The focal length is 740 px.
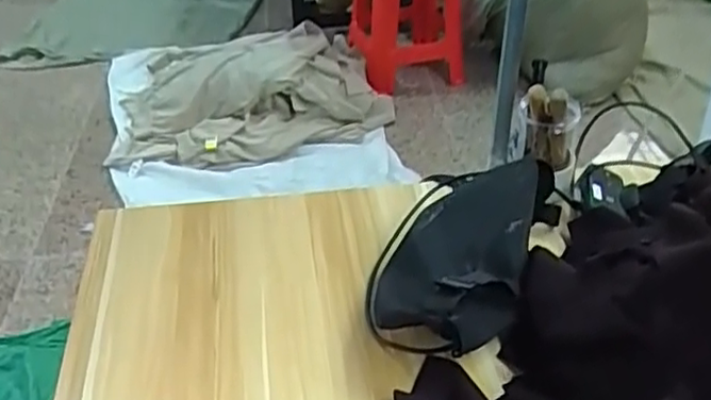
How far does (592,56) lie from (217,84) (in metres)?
1.38

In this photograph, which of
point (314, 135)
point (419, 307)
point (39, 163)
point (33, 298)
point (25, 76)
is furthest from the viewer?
point (25, 76)

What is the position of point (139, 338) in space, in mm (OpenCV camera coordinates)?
(-235, 152, 806)

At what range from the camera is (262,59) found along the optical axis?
2.64 metres

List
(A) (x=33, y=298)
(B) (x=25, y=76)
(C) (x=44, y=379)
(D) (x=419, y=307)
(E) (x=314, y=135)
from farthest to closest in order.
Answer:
1. (B) (x=25, y=76)
2. (E) (x=314, y=135)
3. (A) (x=33, y=298)
4. (C) (x=44, y=379)
5. (D) (x=419, y=307)

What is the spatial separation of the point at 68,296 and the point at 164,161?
562 mm

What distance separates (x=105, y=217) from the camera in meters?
0.92

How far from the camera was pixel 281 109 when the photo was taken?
245.3cm

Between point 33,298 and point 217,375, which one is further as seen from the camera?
point 33,298

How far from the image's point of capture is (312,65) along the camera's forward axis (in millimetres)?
2609

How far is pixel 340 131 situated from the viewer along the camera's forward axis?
245.3 centimetres

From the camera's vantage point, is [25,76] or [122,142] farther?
[25,76]

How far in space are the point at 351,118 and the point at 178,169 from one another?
622mm

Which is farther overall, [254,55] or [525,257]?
[254,55]

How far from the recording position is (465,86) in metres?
2.84

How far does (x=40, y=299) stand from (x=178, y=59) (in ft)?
4.31

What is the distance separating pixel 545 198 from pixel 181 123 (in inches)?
67.92

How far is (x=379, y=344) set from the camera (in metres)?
0.73

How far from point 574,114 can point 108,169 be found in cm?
161.5

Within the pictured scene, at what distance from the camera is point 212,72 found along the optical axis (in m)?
2.71

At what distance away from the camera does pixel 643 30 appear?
2.71m

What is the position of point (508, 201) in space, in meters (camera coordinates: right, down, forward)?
(0.166, 0.002, 0.802)

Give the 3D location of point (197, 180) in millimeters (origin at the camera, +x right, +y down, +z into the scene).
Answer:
(-469, -58, 2189)
